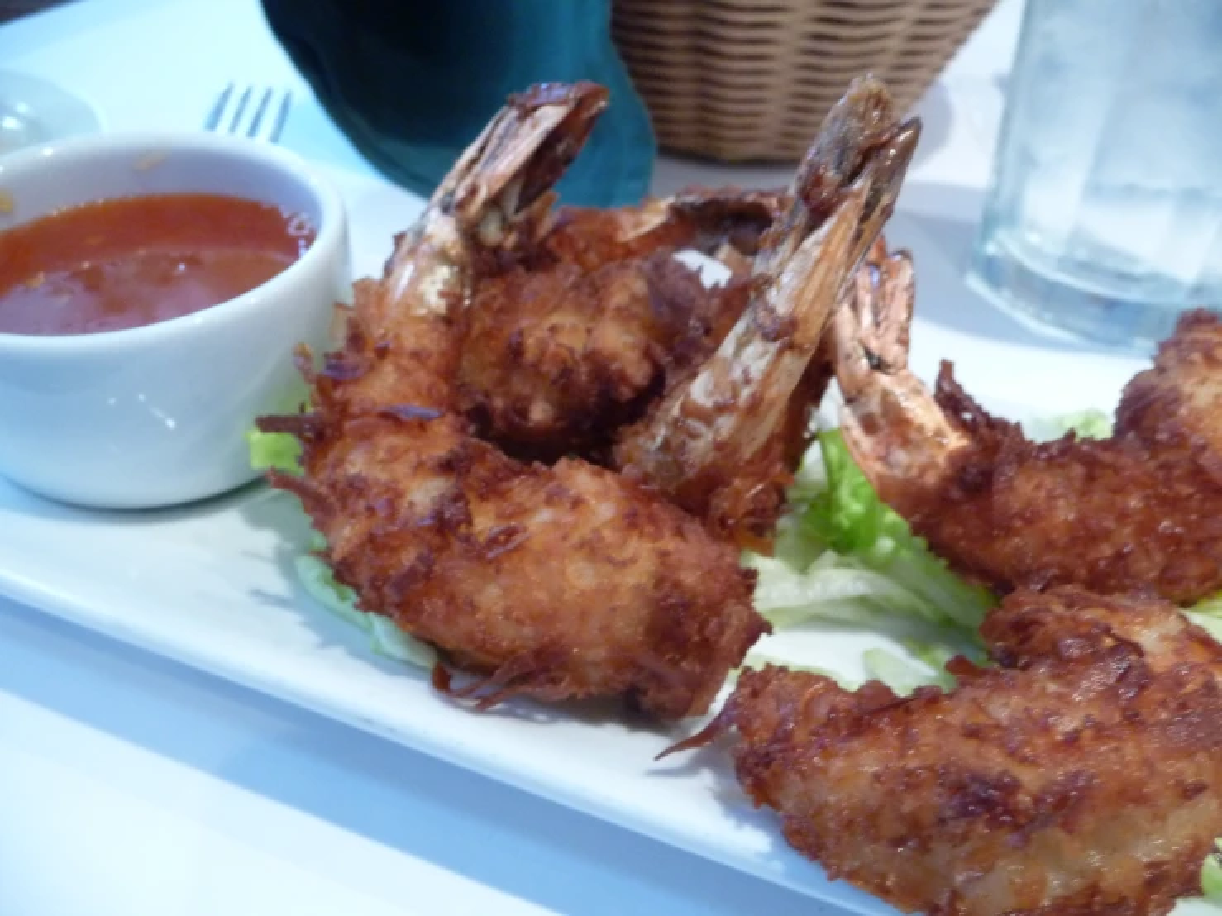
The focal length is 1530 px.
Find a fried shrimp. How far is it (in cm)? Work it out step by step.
Pixel: (483, 506)
Opposite edges: (404, 233), (592, 695)
Size in the image = sqrt((592 - 404)**2 + (695 - 233)**2) = 499 px
Real size ~ 6.6 cm
Distance from the camera = focal length * real size / size in the image = 1530 * 6.6 / 499 = 20.2 cm
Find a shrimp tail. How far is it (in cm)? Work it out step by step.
Pixel: (776, 328)
Opposite edges: (690, 510), (888, 93)
Size in the image = sqrt((888 - 690)**2 + (510 - 93)**2) = 462 px
Real size ~ 6.2 cm
Distance from the camera = focal length * real size / size in the image = 1530 * 6.2 / 462 = 20.5 cm
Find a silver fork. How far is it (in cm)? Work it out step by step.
Pixel: (250, 113)
Opposite edges: (204, 119), (291, 106)
Size in the image = sqrt((291 - 204)**2 + (119 - 106)**2) = 88 px
Real size ~ 2.2 cm
Distance from the camera = focal length * real size / size in the image = 1530 * 2.2 / 88 = 38.3 cm
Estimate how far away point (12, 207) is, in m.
0.25
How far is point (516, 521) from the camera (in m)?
0.20
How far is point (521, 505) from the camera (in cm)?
20.5
